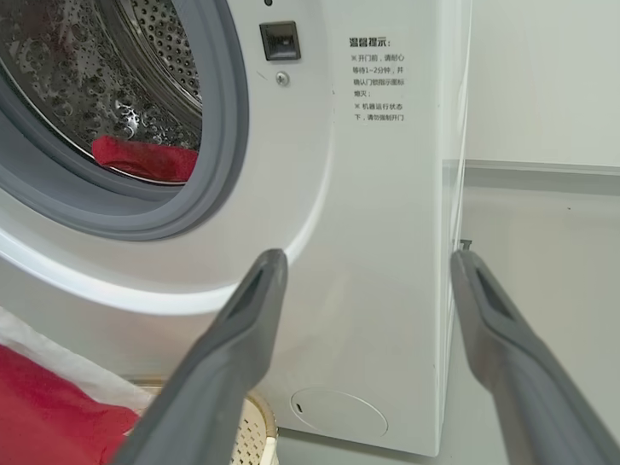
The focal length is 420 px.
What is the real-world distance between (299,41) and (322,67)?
0.019 meters

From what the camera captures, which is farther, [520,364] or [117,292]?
[117,292]

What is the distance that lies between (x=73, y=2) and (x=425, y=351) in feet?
2.024

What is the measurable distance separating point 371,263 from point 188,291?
197 mm

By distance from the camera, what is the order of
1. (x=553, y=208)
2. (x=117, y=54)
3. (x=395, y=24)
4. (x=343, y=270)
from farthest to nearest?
(x=553, y=208) → (x=117, y=54) → (x=343, y=270) → (x=395, y=24)

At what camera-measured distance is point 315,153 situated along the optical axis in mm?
270

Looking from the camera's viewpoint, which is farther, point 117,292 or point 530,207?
point 530,207

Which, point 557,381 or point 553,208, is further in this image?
point 553,208

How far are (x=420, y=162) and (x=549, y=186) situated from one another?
0.756 m

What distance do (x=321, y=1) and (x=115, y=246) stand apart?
0.305m

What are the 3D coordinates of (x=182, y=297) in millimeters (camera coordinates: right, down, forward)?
(-119, 61, 411)

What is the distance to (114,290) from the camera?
0.438 m

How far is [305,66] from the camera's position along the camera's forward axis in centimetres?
23.8

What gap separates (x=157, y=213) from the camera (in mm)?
355

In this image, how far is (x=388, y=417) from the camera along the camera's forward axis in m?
0.414

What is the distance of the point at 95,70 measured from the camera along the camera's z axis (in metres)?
0.603

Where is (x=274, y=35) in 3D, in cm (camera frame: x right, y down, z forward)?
(-1.9, -11.0, 23.4)

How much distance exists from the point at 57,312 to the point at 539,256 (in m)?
0.704

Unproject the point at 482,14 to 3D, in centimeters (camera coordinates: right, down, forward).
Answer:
(28.9, -36.6, 66.6)

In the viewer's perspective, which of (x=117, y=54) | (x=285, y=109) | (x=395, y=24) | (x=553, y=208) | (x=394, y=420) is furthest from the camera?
(x=553, y=208)

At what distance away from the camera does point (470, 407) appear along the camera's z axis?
0.501 metres

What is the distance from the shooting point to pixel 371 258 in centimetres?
29.0

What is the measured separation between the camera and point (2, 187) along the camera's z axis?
398mm
